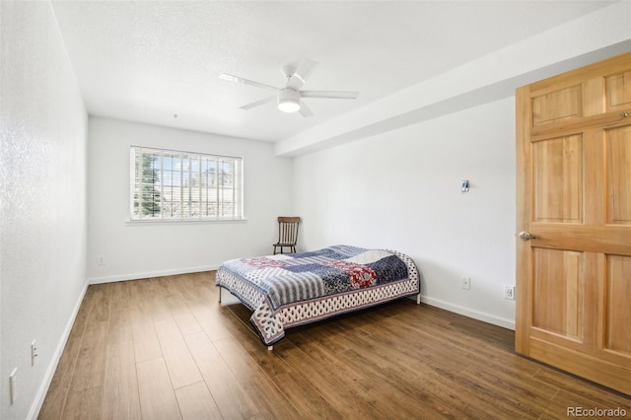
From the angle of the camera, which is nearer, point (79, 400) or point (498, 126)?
point (79, 400)

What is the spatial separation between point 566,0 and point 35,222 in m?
3.48

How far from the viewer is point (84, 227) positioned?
379 cm

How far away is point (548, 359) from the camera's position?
6.87 feet

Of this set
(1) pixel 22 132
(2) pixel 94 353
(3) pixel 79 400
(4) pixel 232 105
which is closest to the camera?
(1) pixel 22 132

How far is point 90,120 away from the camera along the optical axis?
4.21 m

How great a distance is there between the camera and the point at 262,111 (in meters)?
3.97

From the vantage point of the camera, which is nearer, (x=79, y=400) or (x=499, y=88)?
(x=79, y=400)

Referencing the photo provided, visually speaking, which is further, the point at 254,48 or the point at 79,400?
the point at 254,48

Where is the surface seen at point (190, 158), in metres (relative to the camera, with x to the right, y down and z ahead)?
(-2.19, -0.91, 5.05)

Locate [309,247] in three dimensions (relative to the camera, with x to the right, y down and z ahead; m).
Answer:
(-0.12, 0.74, 5.59)

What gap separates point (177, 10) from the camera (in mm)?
1991

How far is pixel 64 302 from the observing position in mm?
2426

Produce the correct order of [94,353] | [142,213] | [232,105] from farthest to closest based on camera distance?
[142,213], [232,105], [94,353]

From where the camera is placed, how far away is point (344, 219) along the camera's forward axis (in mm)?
4789

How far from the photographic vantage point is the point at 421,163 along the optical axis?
3602 mm

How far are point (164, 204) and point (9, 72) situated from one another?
3.84m

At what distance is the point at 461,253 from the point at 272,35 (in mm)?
2849

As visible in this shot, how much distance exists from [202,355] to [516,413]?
6.87 feet

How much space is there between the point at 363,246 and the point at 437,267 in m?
1.21

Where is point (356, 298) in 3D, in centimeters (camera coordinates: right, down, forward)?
(42, 91, 295)

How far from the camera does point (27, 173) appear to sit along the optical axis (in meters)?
1.44

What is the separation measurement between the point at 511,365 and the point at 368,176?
2828 millimetres
